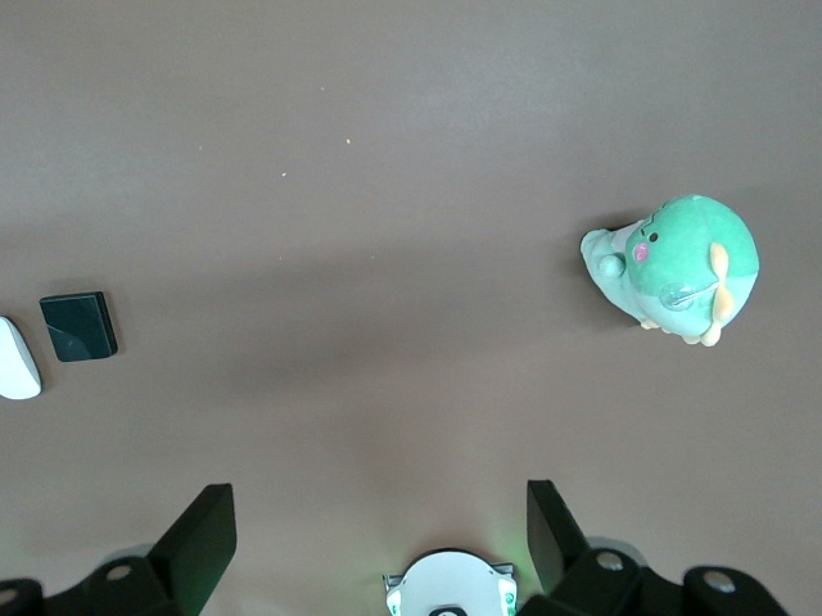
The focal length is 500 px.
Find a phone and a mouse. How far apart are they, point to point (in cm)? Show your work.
Phone: at (78, 327), depth ~ 60.4 cm
Mouse: at (17, 359), depth ~ 62.2 cm
Gap in the image plane ~ 9.9 cm
Depth gap = 62.2 - 60.4 = 1.8 cm
Distance = sqrt(gap in the image plane**2 + depth gap**2) = sqrt(9.9**2 + 1.8**2) = 10.1 cm
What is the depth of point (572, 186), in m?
0.556
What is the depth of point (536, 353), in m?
0.613
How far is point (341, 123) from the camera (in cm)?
54.5
